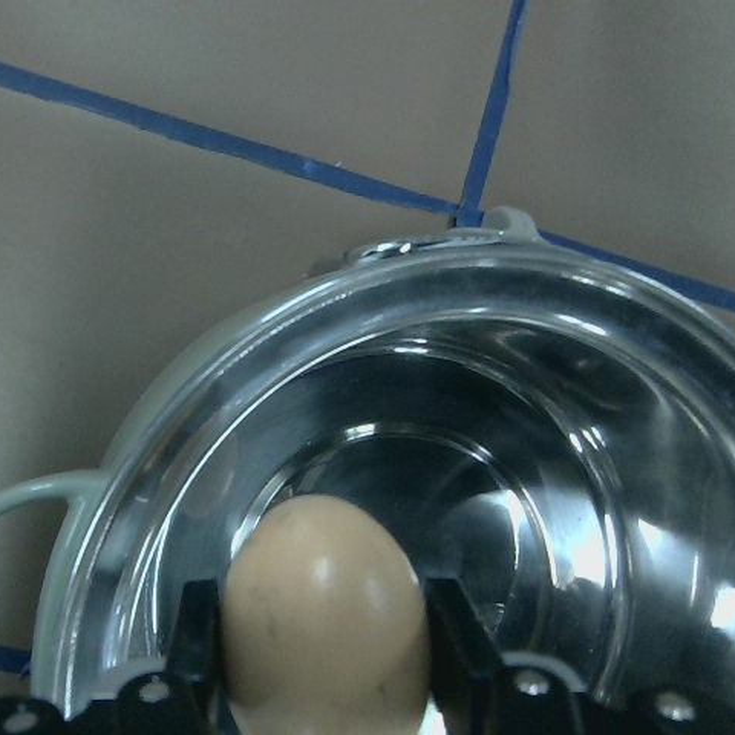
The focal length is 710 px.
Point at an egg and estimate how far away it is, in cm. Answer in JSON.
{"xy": [323, 613], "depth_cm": 13.0}
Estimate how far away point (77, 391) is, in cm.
30.2
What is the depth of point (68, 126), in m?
0.303
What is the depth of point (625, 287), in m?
0.200
